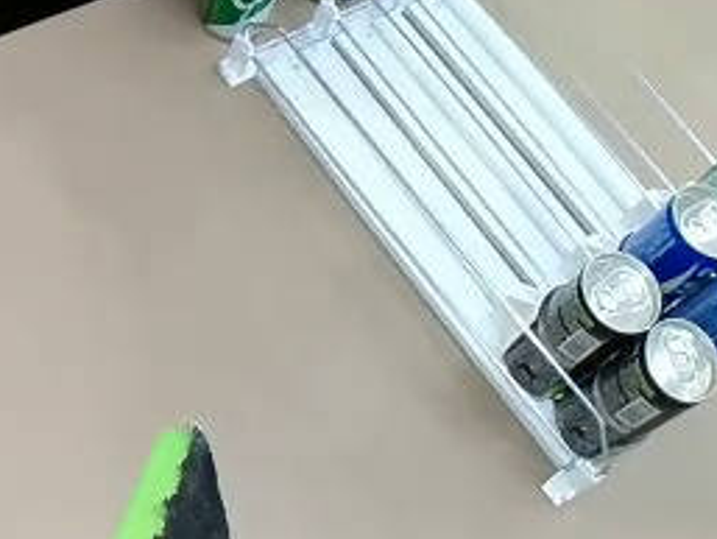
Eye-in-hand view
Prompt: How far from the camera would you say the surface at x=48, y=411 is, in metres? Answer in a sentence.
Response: The camera sees the surface at x=48, y=411 at a depth of 0.567 m.

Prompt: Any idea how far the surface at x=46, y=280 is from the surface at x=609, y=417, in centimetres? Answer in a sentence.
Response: In the real scene, the surface at x=46, y=280 and the surface at x=609, y=417 are separated by 35.0 cm, point to point.

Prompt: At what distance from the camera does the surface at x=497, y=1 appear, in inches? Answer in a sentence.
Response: The z-distance from the camera to the surface at x=497, y=1 is 32.1 in.

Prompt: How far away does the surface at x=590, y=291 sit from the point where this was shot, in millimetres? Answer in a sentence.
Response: The camera is separated from the surface at x=590, y=291 by 562 mm.

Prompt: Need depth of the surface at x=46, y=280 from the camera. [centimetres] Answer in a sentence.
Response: The surface at x=46, y=280 has a depth from the camera of 59.9 cm.

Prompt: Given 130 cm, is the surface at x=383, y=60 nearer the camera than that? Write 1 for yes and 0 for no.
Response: 1

